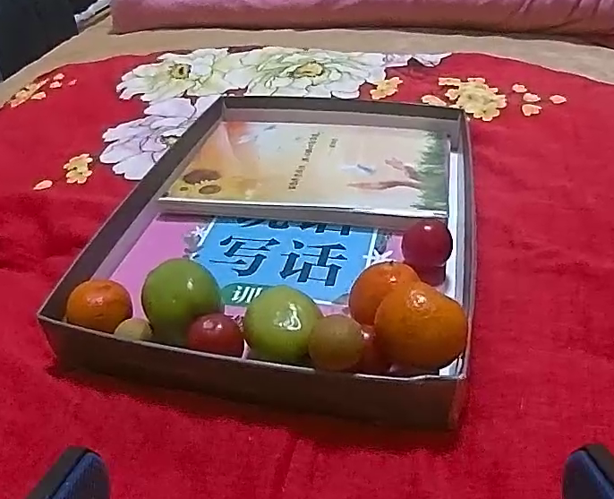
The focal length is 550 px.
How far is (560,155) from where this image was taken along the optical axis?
16.33 inches

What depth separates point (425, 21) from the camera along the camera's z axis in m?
0.756

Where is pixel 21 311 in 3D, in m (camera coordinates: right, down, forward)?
(-0.188, 0.037, 0.325)

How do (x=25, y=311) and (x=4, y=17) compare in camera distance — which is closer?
(x=25, y=311)

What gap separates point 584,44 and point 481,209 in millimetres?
533

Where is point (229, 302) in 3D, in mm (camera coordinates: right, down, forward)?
(-45, 30, 317)

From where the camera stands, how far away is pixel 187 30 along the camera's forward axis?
0.840 meters

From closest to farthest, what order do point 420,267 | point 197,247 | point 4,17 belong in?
point 420,267, point 197,247, point 4,17

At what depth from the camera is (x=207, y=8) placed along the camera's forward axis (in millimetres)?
818

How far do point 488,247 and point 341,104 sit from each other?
210mm

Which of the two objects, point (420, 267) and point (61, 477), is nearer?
point (61, 477)

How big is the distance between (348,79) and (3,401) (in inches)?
17.94

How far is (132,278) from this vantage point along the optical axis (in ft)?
1.114

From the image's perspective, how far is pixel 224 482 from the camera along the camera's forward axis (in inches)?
8.92

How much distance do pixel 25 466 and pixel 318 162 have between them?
300mm

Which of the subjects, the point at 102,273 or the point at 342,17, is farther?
the point at 342,17

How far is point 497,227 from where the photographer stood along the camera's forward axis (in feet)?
1.162

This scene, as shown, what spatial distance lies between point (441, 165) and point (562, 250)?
127 millimetres

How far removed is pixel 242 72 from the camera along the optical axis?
60.1cm

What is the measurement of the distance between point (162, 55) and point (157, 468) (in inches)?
22.02

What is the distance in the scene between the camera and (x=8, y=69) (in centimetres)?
148.1

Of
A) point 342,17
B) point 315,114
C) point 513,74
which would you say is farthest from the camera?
point 342,17

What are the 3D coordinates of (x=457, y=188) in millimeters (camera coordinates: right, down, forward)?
(108, -45, 385)
